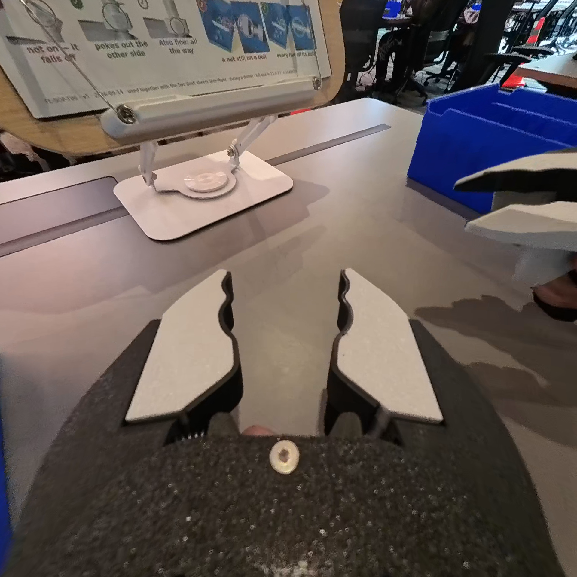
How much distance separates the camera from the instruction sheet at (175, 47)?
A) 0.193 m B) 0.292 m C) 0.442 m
A
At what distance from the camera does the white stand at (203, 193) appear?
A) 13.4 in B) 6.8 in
A
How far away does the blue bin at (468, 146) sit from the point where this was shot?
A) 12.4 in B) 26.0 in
A
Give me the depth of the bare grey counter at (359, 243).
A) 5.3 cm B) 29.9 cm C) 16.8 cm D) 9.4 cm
B
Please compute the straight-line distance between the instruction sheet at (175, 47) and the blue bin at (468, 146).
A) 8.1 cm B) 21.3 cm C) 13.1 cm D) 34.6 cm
D
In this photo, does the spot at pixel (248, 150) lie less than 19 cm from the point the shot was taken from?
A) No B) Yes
A
